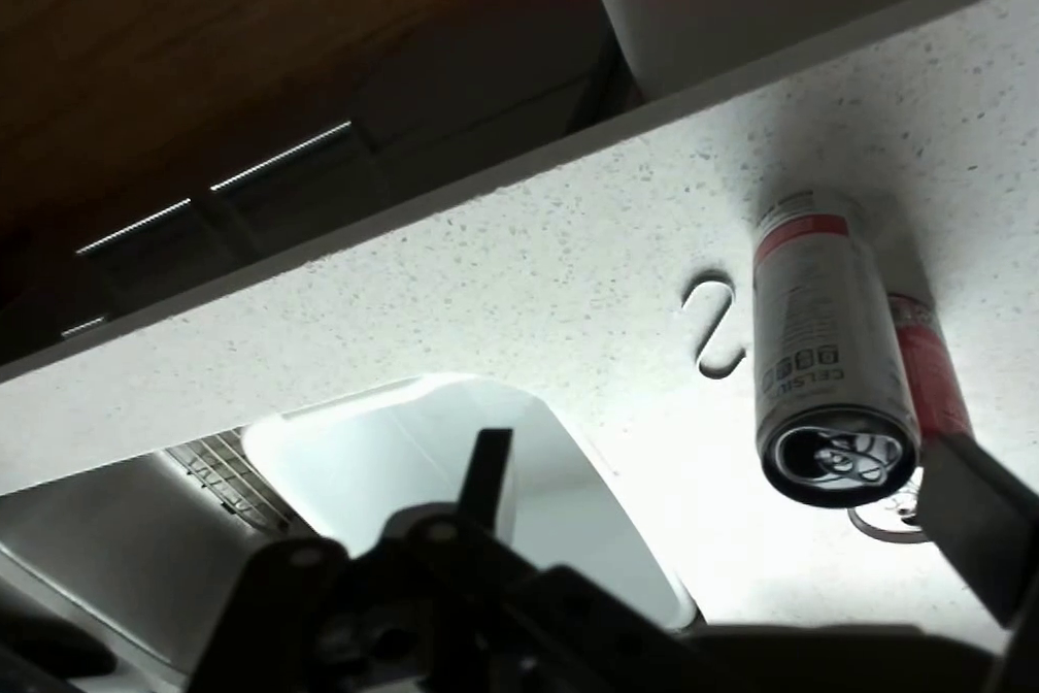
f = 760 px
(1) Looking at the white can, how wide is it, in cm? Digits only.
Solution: 5.3
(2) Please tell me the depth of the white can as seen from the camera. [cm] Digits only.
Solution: 26.3
